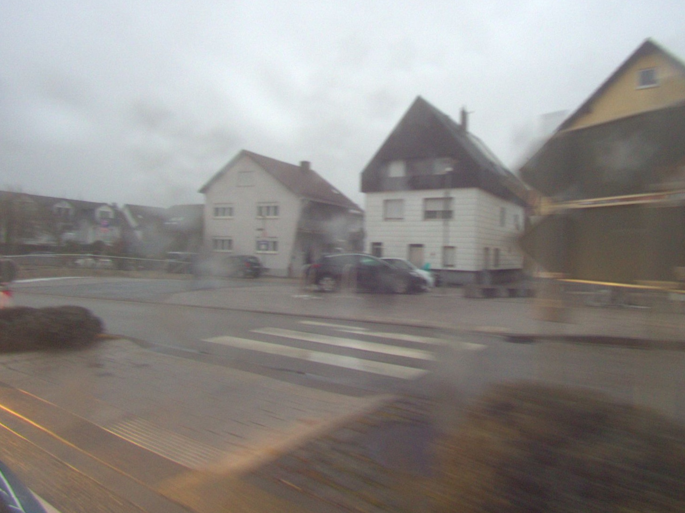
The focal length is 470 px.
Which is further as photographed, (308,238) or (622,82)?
(308,238)

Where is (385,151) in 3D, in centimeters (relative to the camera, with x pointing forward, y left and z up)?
(3322, -311, 734)

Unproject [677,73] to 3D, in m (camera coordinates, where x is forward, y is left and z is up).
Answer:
(2.15, -1.62, 0.86)

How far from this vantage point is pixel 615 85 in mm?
2447

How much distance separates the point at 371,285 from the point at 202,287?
242 inches

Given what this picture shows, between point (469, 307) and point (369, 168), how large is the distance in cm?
2341

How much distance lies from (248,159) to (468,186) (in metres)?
18.9

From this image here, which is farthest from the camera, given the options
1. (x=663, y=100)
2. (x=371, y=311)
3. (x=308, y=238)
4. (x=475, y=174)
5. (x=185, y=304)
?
(x=308, y=238)

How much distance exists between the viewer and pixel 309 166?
4501 centimetres

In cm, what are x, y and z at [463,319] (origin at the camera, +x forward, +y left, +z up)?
(976, -257, -129)

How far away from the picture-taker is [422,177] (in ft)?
104

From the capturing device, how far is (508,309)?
11264 millimetres

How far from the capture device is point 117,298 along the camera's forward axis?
14445 mm

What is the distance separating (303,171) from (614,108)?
43.0 m

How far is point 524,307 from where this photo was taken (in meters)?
11.6

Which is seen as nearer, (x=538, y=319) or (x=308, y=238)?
(x=538, y=319)

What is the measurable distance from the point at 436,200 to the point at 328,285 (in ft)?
55.9

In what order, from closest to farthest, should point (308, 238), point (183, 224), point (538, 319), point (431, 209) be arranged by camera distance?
point (538, 319), point (431, 209), point (308, 238), point (183, 224)

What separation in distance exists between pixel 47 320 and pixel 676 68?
7351 millimetres

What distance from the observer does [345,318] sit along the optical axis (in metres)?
9.97

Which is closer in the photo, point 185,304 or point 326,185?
point 185,304

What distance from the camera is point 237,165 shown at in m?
39.8

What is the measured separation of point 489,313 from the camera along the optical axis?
1052 cm
